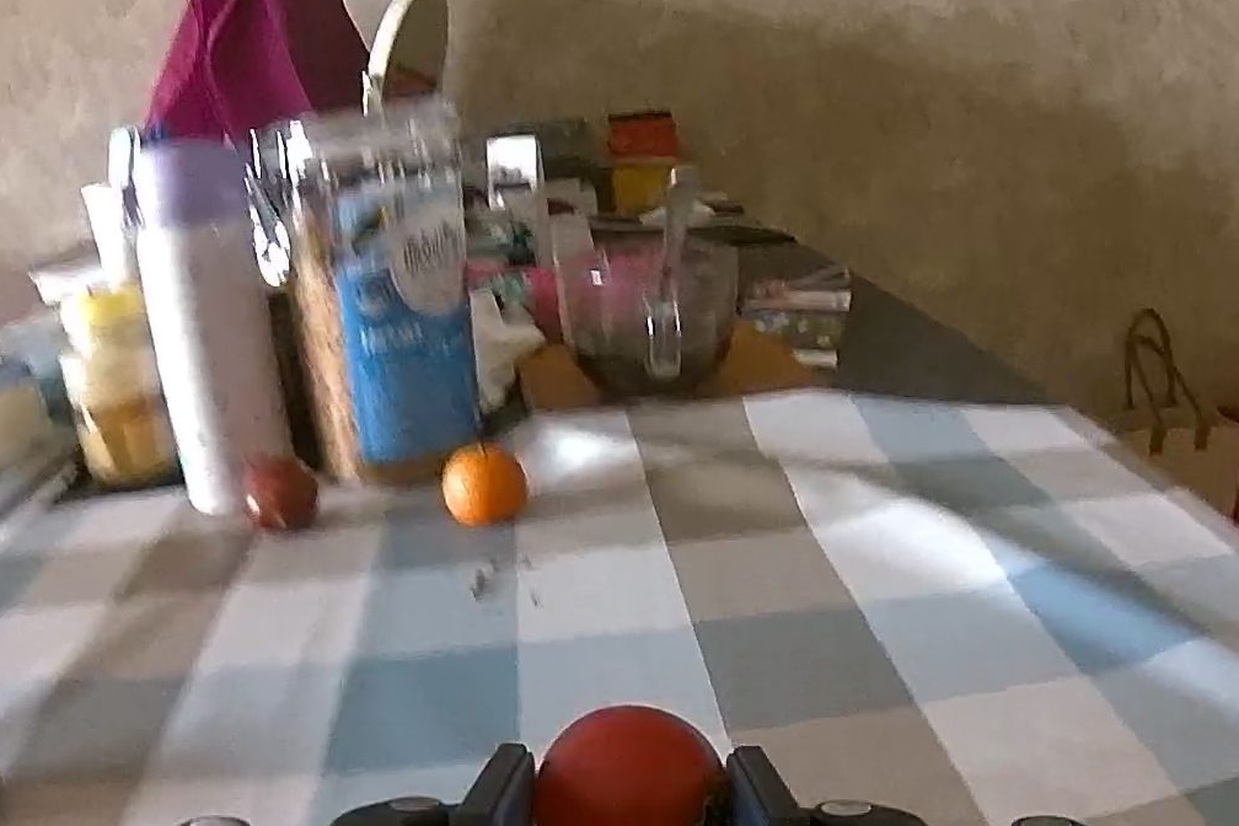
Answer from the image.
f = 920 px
(1) Between the red tomato located at x=629, y=781 and the orange located at x=487, y=487, which is further from where the shot was taken?
Solution: The orange.
(2) How distant is the orange located at x=487, y=487 from the jar located at x=111, y=376? Use mm.
Solution: 254 millimeters.
(3) What's the orange located at x=487, y=487's width? Use mm.
Solution: 38 millimeters.
(4) How far into the scene is the jar located at x=111, y=376, counting from the camera? Use mm.
Solution: 462 millimeters.
